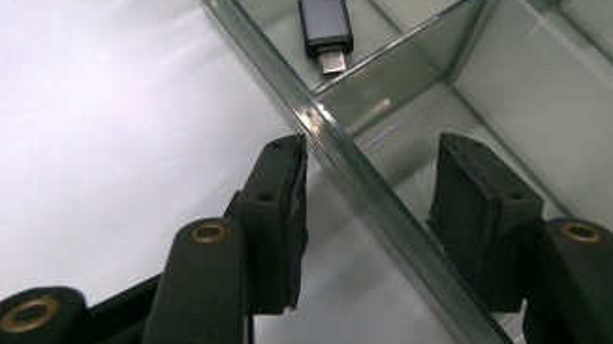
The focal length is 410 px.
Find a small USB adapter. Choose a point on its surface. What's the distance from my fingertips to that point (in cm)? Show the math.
Where the fingertips would meet: pixel (382, 192), depth ≈ 11.2 cm
Small USB adapter: pixel (322, 6), depth ≈ 12.2 cm
Ahead = object depth − fingertip depth = 12.2 − 11.2 = 1.0 cm
Right of the fingertips ≈ -1.7 cm
Down from the fingertips ≈ -5.5 cm
Total distance = √(ahead² + right² + down²) = √(1.0² + (-1.7)² + (-5.5)²) = 5.8 cm
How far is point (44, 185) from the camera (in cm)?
11.0
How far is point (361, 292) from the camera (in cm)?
10.3
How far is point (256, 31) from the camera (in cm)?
7.8
